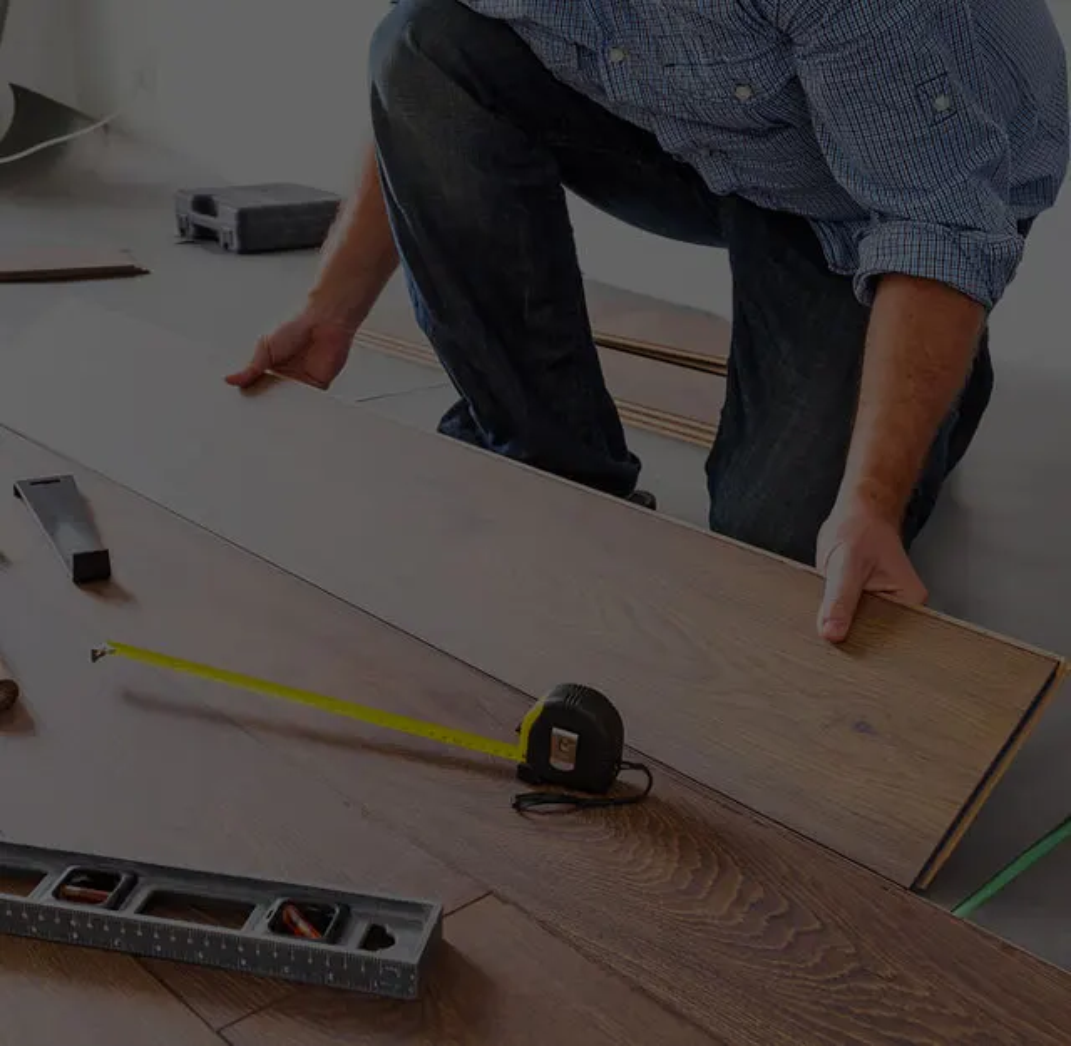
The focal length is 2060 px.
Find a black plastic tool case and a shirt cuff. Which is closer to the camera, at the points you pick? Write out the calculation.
Black plastic tool case: pixel (256, 216), depth ≈ 320.1 cm
Shirt cuff: pixel (939, 258), depth ≈ 165.2 cm
Compare the depths: 165.2 < 320.1
Closer to the camera: shirt cuff
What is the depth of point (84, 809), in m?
1.562
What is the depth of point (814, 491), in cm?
188.2
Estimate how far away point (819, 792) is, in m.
1.591
